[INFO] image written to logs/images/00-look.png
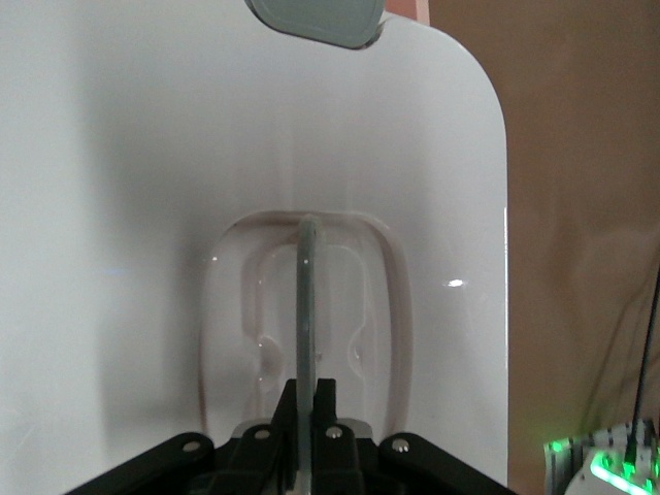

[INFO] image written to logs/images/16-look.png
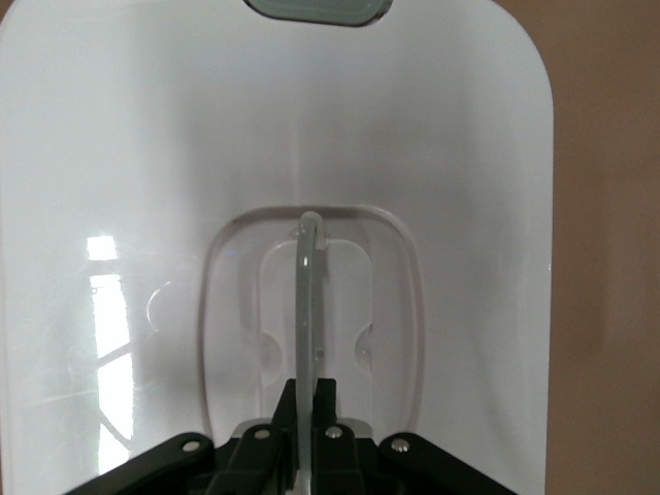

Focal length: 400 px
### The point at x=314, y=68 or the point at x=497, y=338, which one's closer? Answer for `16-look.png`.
The point at x=314, y=68.

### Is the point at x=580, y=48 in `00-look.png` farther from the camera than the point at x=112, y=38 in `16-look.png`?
Yes.

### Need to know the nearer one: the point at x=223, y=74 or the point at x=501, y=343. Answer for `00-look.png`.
The point at x=223, y=74.

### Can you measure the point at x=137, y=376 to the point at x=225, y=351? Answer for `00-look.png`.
Approx. 40 millimeters.

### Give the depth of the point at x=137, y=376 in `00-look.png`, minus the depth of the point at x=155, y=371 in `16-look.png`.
-39 millimeters.

